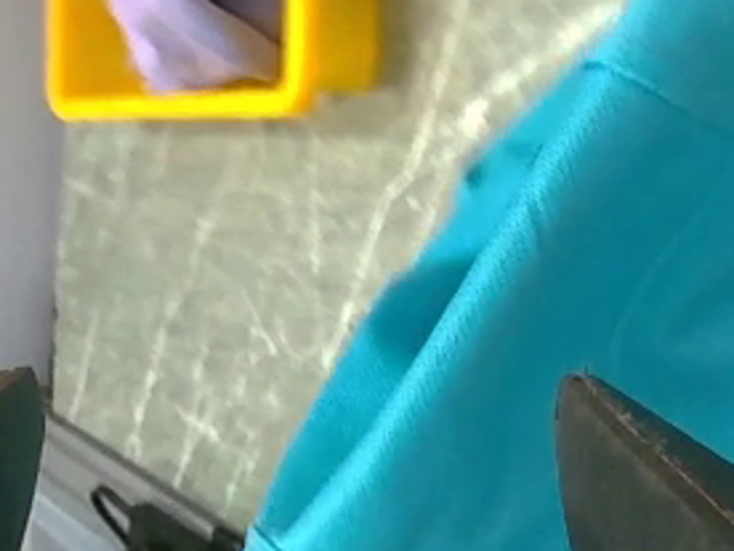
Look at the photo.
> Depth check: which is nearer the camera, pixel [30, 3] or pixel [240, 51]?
pixel [240, 51]
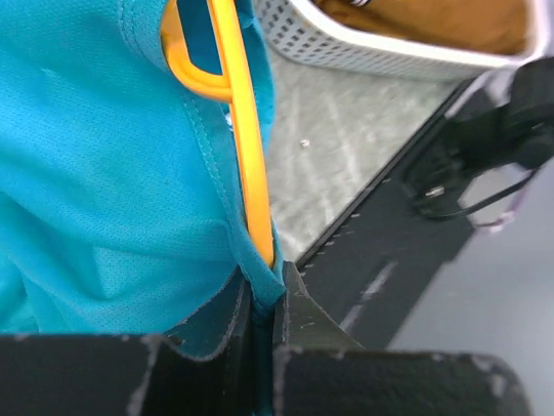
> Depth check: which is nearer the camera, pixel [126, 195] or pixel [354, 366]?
pixel [354, 366]
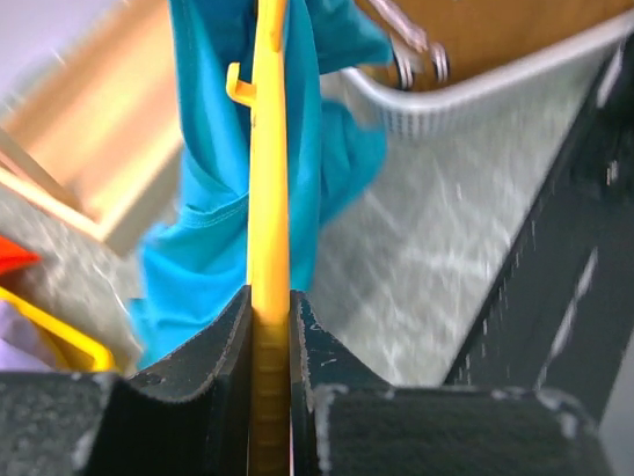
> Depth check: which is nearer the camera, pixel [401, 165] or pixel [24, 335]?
pixel [24, 335]
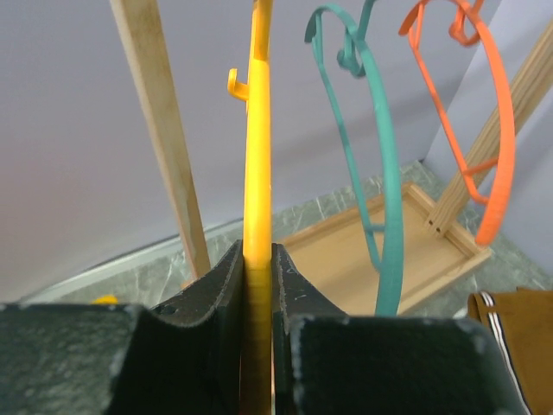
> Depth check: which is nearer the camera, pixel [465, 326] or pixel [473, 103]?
pixel [465, 326]
